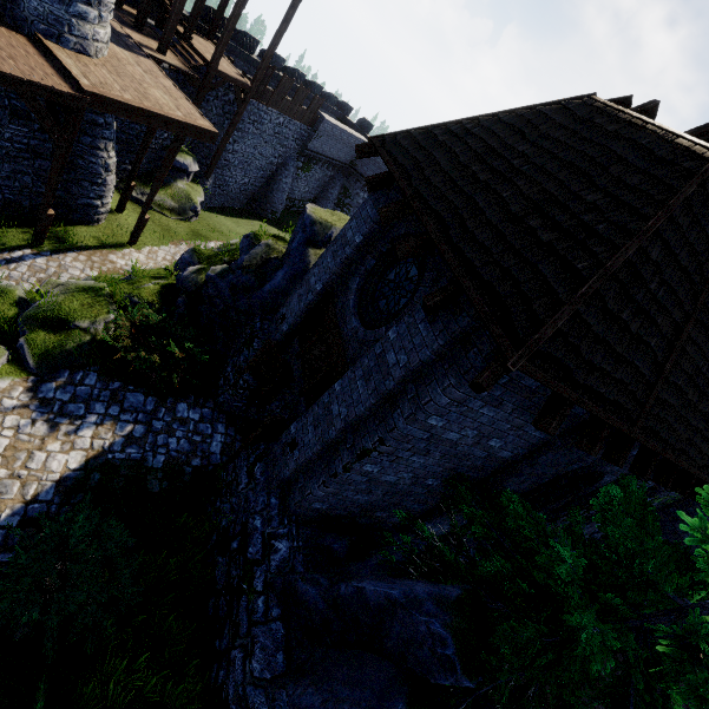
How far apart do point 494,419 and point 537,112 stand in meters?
5.90

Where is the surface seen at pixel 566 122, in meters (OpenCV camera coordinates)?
(3.72, -4.06, 6.59)

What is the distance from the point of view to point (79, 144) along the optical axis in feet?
44.1

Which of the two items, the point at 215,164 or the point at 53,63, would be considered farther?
the point at 215,164

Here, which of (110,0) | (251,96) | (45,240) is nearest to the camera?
(110,0)

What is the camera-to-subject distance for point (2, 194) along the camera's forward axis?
1284 cm

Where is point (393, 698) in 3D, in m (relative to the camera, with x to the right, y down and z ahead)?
(0.46, 4.01, 4.39)

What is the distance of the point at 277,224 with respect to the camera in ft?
106

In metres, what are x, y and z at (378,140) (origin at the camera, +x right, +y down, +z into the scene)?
(0.55, -4.84, 8.55)

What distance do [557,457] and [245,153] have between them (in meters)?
27.6

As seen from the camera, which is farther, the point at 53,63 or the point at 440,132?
the point at 53,63

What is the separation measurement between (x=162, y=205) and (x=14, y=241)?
8637 millimetres

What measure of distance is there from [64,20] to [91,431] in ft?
39.2

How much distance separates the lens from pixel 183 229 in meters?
20.7

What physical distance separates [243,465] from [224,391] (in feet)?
9.53

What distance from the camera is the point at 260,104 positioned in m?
23.9

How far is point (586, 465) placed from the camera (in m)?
8.07

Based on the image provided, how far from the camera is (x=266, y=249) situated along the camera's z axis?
12.1 metres

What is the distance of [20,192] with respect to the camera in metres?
13.2

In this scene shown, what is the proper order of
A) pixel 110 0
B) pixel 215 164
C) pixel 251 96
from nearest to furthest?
1. pixel 110 0
2. pixel 251 96
3. pixel 215 164

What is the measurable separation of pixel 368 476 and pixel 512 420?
256cm

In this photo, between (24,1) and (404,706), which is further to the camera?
(24,1)

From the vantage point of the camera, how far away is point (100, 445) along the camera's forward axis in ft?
27.0
